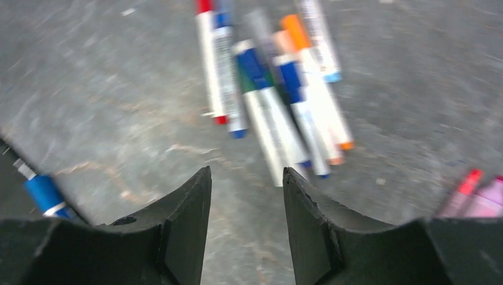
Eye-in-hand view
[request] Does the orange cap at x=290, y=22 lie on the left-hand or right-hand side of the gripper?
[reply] right
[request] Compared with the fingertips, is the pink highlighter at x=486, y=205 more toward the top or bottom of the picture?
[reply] bottom
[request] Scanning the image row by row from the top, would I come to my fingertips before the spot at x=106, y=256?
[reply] yes
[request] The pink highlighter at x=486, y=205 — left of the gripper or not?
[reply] no
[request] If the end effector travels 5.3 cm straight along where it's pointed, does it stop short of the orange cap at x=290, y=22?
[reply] yes
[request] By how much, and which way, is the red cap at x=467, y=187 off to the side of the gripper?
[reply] right: 19.9 cm
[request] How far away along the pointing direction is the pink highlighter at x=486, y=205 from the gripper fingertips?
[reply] approximately 1.6 cm
